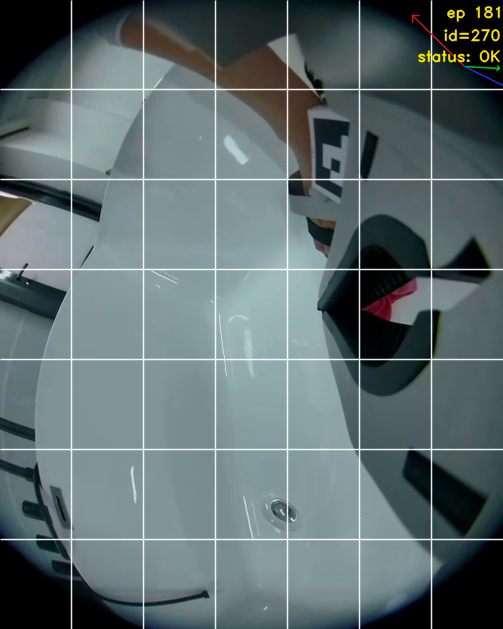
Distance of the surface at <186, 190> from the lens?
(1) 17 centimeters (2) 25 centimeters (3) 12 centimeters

2

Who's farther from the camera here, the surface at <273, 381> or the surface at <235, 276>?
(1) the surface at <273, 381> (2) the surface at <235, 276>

2

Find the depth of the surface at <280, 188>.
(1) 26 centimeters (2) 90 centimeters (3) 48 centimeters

1

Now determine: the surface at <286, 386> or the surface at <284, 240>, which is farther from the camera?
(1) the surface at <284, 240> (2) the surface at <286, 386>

1

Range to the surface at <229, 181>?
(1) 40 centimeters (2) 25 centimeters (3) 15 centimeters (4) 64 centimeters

2

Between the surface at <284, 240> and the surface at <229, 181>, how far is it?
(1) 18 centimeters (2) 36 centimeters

1

